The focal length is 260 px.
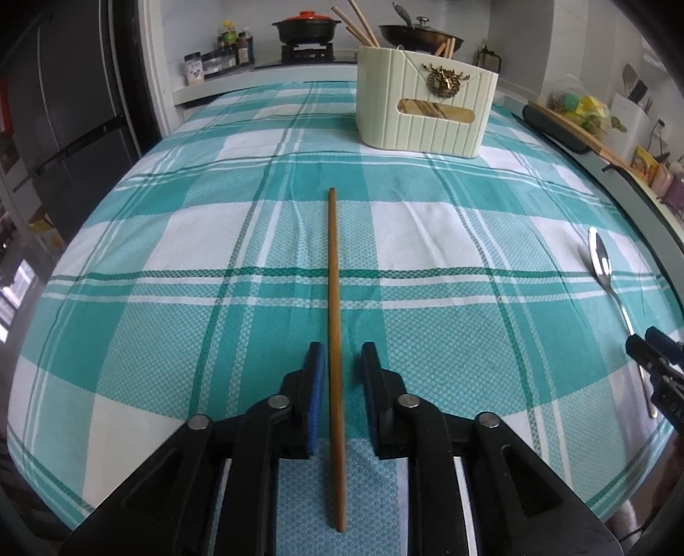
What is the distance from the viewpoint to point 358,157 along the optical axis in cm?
26.1

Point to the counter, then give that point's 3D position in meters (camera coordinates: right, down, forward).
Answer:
[179, 239], at (-0.128, -0.035, 0.181)

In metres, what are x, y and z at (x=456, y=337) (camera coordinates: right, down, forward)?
(0.065, 0.030, 0.134)

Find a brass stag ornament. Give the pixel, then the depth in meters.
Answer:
(447, 81), 0.202 meters

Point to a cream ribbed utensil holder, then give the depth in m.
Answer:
(423, 111), 0.238 m

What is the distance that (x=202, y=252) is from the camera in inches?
6.77

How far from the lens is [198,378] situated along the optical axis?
0.116 metres

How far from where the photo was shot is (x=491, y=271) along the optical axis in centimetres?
16.3

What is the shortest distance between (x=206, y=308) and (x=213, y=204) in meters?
0.111

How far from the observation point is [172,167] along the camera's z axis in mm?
265

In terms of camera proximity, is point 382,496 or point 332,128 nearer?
point 382,496

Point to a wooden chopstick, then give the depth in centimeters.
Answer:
[334, 299], 14.7 centimeters

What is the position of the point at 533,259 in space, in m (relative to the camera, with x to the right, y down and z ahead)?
(0.159, -0.019, 0.174)

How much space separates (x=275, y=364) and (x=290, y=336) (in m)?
0.017

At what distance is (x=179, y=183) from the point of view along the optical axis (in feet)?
0.780

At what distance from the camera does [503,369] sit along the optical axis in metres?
0.119

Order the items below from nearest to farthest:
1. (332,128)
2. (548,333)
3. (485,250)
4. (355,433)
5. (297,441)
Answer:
(297,441), (355,433), (548,333), (485,250), (332,128)

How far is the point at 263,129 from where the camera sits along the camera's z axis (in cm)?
32.6

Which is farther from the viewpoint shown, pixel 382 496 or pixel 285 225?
pixel 285 225

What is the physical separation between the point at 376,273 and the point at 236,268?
3.54 inches
